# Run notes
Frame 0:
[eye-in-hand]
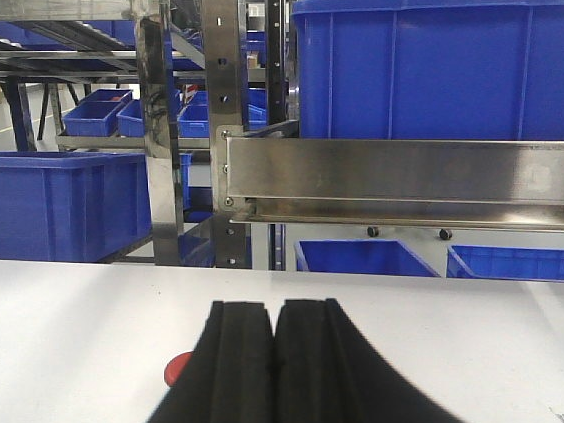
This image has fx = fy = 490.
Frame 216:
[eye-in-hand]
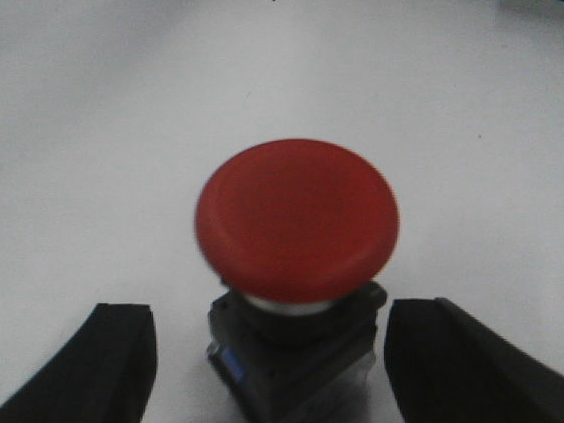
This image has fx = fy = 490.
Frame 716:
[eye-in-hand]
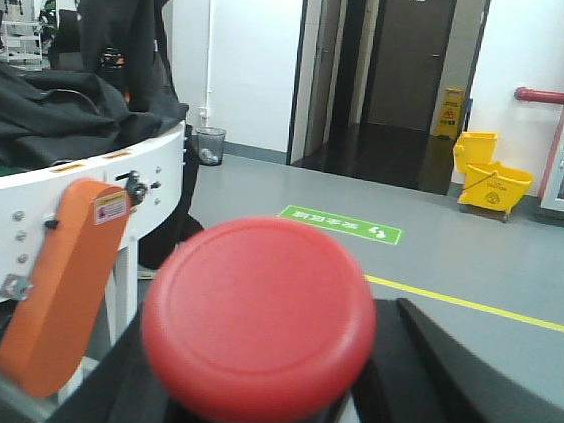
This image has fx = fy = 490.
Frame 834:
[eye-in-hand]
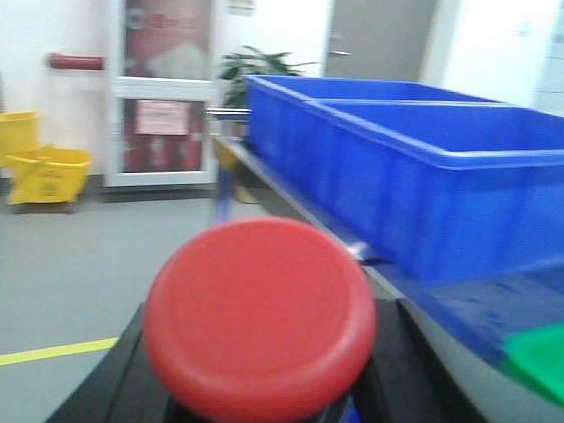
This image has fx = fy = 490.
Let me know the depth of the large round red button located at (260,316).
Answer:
about 8 cm
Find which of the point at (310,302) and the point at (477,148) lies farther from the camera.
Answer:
the point at (477,148)
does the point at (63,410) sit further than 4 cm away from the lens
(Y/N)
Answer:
Y
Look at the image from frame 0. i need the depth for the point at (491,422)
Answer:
about 39 cm
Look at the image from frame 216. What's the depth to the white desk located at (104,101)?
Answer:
about 22 cm
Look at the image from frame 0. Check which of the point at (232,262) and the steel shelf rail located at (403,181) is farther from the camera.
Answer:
the point at (232,262)
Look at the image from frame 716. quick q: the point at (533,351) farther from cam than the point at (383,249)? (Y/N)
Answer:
N
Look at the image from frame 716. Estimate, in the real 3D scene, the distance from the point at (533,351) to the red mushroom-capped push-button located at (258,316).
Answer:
about 230 cm
